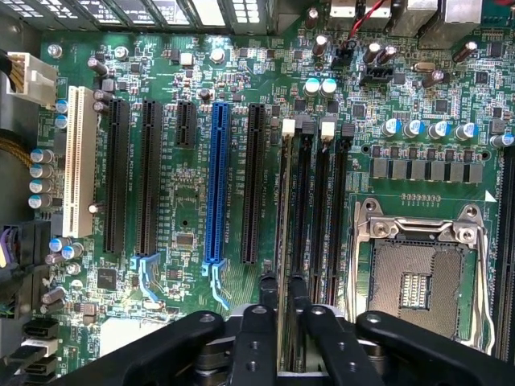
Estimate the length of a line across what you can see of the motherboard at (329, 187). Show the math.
Actual size ≈ 26.4 cm
Opposite edges: (50, 192), (502, 184)
Size in pixels = sqrt((502 - 50)^2 + (192 - 184)^2) = 452 px
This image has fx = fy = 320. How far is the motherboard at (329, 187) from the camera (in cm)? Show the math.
Depth = focal length * actual size / size in pixels = 320 * 26.4 / 452 = 18.7 cm
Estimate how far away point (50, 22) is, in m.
0.183
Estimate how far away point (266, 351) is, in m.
0.082
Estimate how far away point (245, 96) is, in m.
0.184
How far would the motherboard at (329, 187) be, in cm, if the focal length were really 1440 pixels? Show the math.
Depth = focal length * actual size / size in pixels = 1440 * 26.4 / 452 = 84.1 cm
